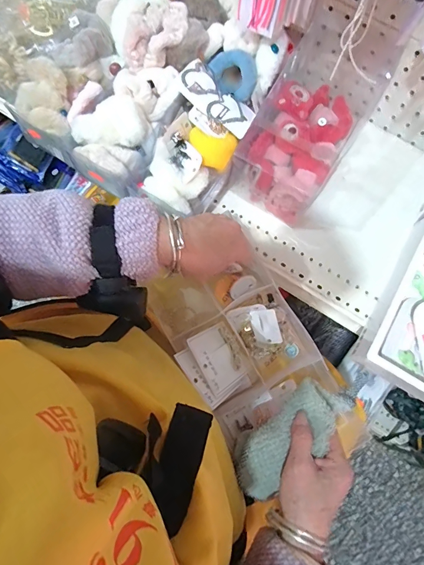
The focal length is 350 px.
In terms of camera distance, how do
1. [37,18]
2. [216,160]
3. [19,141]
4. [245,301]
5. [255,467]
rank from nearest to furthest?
[255,467]
[216,160]
[245,301]
[37,18]
[19,141]

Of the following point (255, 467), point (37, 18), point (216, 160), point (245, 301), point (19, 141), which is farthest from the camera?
point (19, 141)

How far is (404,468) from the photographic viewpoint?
39.62 inches

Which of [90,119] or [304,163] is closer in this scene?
[90,119]

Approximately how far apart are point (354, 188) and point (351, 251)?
3.91 inches

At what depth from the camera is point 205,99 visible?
1.483 feet

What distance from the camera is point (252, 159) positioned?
0.506 m

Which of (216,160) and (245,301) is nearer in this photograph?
(216,160)

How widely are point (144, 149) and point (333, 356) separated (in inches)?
23.06

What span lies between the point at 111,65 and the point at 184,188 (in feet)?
0.739

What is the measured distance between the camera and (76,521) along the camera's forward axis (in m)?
0.148

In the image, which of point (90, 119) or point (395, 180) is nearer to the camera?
point (90, 119)

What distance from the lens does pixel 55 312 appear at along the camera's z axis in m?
0.430

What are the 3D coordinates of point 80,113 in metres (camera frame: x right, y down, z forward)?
(-0.170, -0.219, 0.457)

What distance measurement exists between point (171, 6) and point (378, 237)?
433 mm

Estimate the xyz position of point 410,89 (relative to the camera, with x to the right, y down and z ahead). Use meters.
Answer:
(0.274, -0.267, 0.485)

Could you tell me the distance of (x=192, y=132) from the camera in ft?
1.507

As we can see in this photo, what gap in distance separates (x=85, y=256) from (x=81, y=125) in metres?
0.225

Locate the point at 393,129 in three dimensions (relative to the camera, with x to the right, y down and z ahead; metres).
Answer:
(0.288, -0.242, 0.556)

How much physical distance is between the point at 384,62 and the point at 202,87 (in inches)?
9.84

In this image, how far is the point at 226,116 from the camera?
0.448 metres

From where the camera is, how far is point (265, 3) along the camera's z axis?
39.3cm

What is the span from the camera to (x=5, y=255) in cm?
31.5
